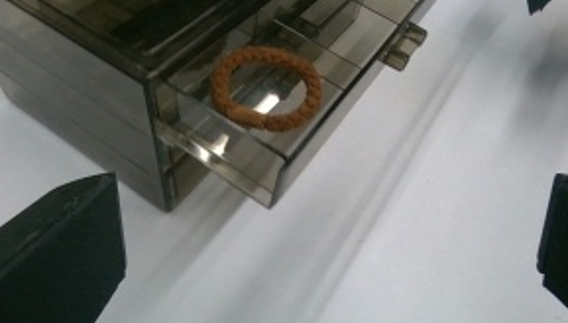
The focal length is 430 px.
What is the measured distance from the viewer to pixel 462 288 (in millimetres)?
241

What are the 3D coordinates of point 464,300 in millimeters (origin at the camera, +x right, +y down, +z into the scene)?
(102, 78, 237)

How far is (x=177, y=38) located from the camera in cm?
16.9

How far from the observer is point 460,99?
33.3cm

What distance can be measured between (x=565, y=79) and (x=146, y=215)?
1.187 feet

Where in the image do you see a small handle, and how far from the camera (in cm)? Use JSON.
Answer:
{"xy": [403, 44], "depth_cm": 21.8}

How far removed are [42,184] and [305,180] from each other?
0.502 ft

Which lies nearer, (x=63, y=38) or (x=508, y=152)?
(x=63, y=38)

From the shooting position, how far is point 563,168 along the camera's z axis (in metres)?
0.306

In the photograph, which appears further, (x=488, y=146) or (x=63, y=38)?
(x=488, y=146)

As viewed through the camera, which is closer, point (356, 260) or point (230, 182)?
point (230, 182)

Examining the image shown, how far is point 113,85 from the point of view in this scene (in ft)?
0.571

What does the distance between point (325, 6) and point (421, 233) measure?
0.517ft

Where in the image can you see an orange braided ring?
(266, 89)

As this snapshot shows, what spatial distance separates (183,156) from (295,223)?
0.077 m

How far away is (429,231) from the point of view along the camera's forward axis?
26.0 cm

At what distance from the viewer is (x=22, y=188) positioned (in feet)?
0.786

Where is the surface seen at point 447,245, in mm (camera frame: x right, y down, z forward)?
(99, 51, 256)

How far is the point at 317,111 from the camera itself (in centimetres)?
20.3
